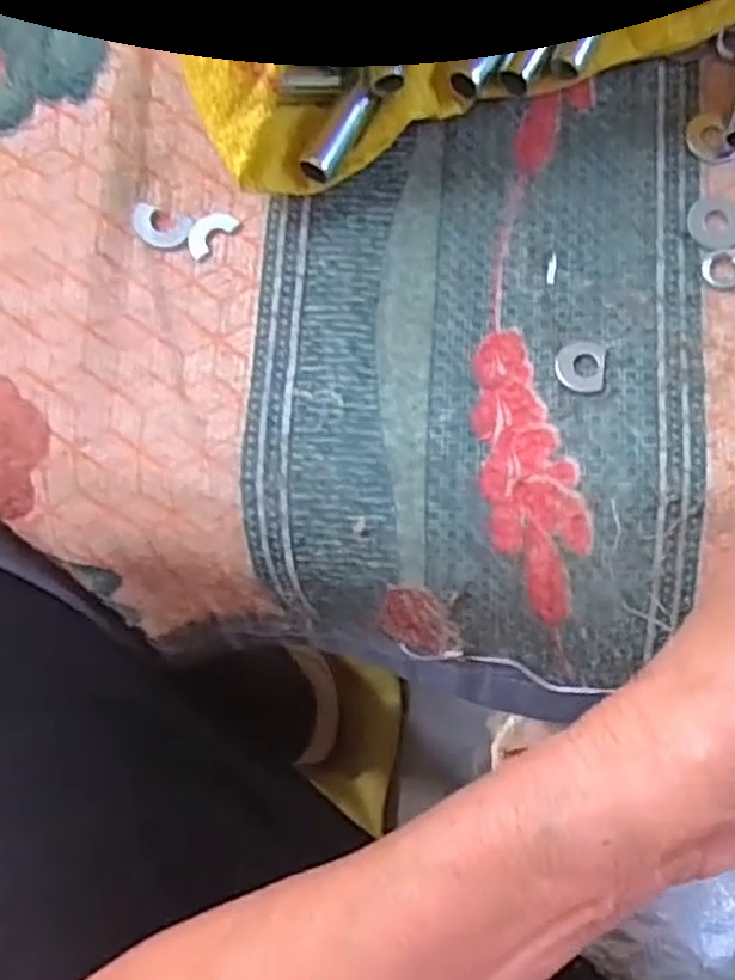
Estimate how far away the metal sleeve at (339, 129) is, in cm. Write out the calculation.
Endpoints: (369, 88), (311, 182)
Physical size ≈ 3.5 cm
Size in the image = √((369 − 311)² + (182 − 88)²) = 110 px
Focal length ≈ 830 px
Depth = focal length × physical size / size in the image = 830 × 3.5 / 110 = 26.4 cm
